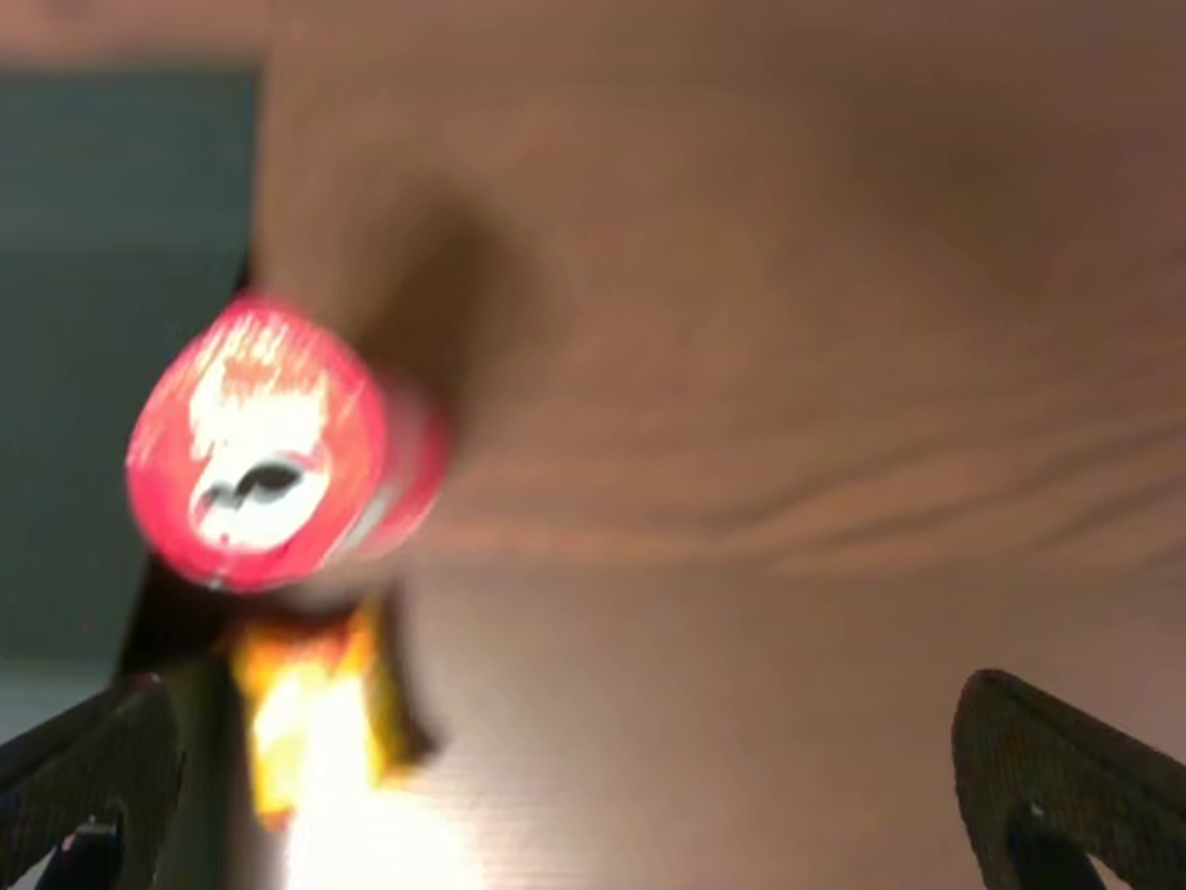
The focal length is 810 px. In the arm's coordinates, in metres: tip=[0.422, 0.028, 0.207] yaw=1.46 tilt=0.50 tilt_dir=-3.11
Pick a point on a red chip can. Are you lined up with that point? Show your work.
Red chip can: at (290, 446)
Spot straight below the gripper: (599, 566)
Error right in the picture ≈ -0.086 m
Error up in the picture ≈ 0.041 m
Picture right, in the arm's axes = (cos(yaw), sin(yaw)) = (cos(1.46), sin(1.46)) = (0.111, 0.994)
Picture up, in the arm's axes = (-sin(yaw), cos(yaw)) = (-0.994, 0.111)
Move = error right × picture right + error up × picture up = -0.086 × (0.111, 0.994) + 0.041 × (-0.994, 0.111) = (-0.050, -0.081) m
Goal = tip + move = (0.422, 0.028) + (-0.050, -0.081) = (0.372, -0.053) m
Length of the move = √((-0.050)² + (-0.081)²) = 0.095 m
Lined up (within 0.02 m)? 0.095 ≥ 0.02, so no
